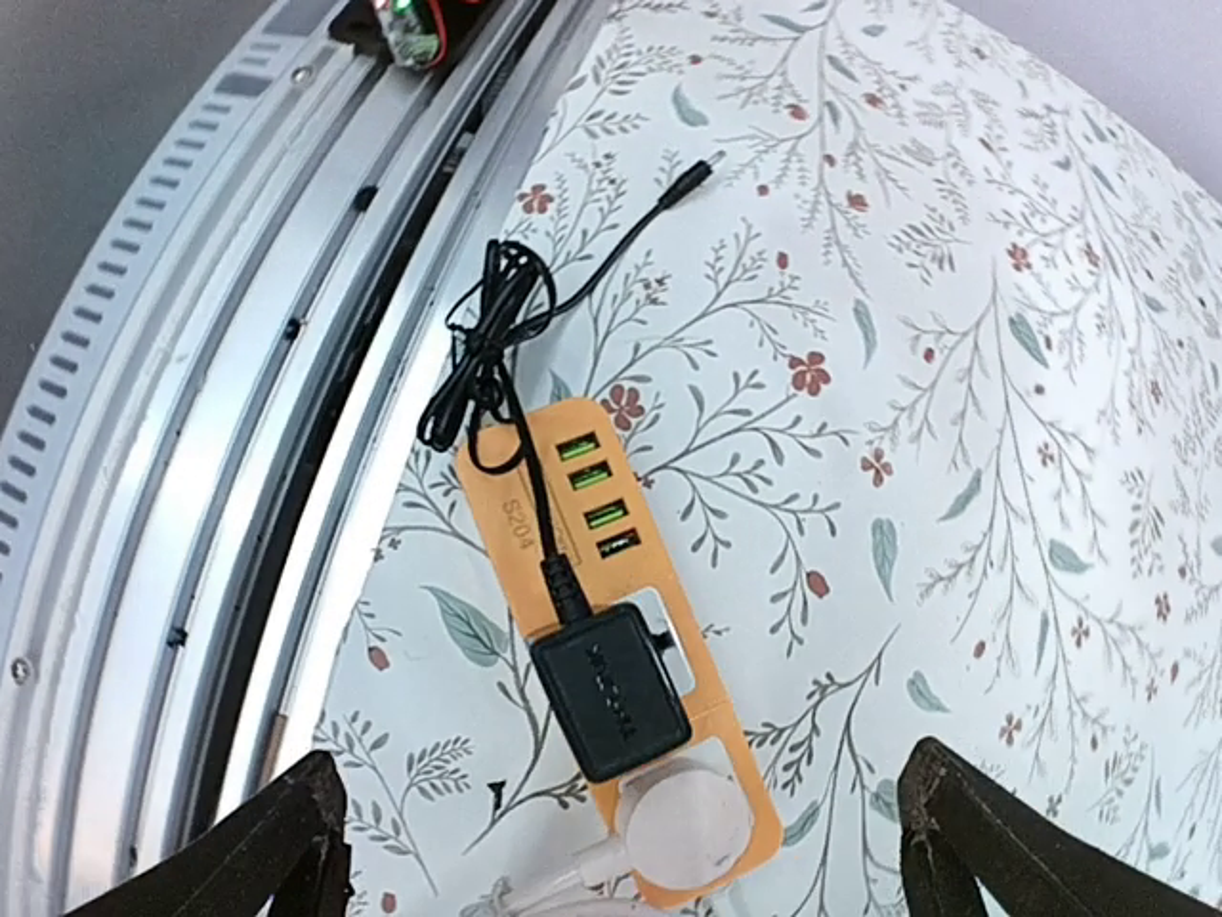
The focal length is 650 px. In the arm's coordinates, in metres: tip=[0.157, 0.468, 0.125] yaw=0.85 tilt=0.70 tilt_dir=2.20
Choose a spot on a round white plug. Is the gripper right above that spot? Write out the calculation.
Round white plug: at (684, 826)
Going straight down, the gripper lands at: (588, 747)
Gap right in the image: about 0.029 m
Gap up in the image: about -0.030 m
Image right, in the arm's axes = (cos(yaw), sin(yaw)) = (cos(0.85), sin(0.85)) = (0.660, 0.751)
Image up, in the arm's axes = (-sin(yaw), cos(yaw)) = (-0.751, 0.660)
Move = gap right * image right + gap up * image up = 0.029 * (0.660, 0.751) + (-0.030) * (-0.751, 0.660) = (0.042, 0.002) m
Goal = tip + move = (0.157, 0.468) + (0.042, 0.002) = (0.199, 0.470) m
Distance to move = sqrt(0.042^2 + 0.002^2) = 0.042 m
Lined up (within 0.02 m)? 0.042 >= 0.02, so no
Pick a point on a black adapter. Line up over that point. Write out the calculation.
Black adapter: at (611, 698)
Going straight down, the gripper lands at: (588, 747)
Gap right in the image: about 0.005 m
Gap up in the image: about 0.011 m
Image right, in the arm's axes = (cos(yaw), sin(yaw)) = (cos(0.85), sin(0.85)) = (0.660, 0.751)
Image up, in the arm's axes = (-sin(yaw), cos(yaw)) = (-0.751, 0.660)
Move = gap right * image right + gap up * image up = 0.005 * (0.660, 0.751) + 0.011 * (-0.751, 0.660) = (-0.005, 0.011) m
Goal = tip + move = (0.157, 0.468) + (-0.005, 0.011) = (0.152, 0.479) m
Distance to move = sqrt((-0.005)^2 + 0.011^2) = 0.012 m
Lined up before moving (within 0.02 m)? 0.012 < 0.02, so yes
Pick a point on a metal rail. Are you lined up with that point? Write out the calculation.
Metal rail: at (287, 383)
Going straight down, the gripper lands at: (588, 747)
Gap right in the image: about -0.099 m
Gap up in the image: about 0.108 m
Image right, in the arm's axes = (cos(yaw), sin(yaw)) = (cos(0.85), sin(0.85)) = (0.660, 0.751)
Image up, in the arm's axes = (-sin(yaw), cos(yaw)) = (-0.751, 0.660)
Move = gap right * image right + gap up * image up = -0.099 * (0.660, 0.751) + 0.108 * (-0.751, 0.660) = (-0.146, -0.003) m
Goal = tip + move = (0.157, 0.468) + (-0.146, -0.003) = (0.011, 0.465) m
Distance to move = sqrt((-0.146)^2 + (-0.003)^2) = 0.146 m
Lined up (within 0.02 m)? 0.146 >= 0.02, so no
